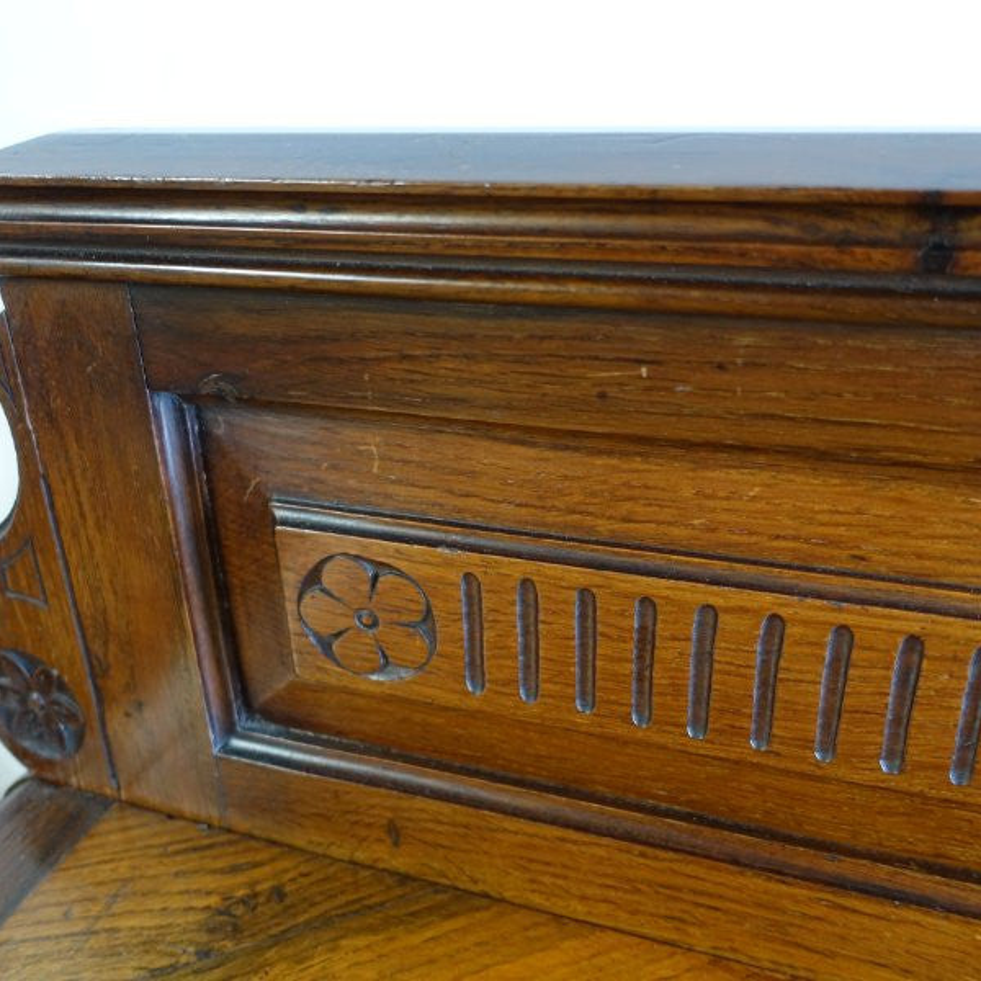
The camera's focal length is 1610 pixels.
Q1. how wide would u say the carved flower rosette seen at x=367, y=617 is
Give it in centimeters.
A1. 5.3 centimeters

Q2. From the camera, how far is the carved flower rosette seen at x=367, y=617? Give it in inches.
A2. 22.2 inches

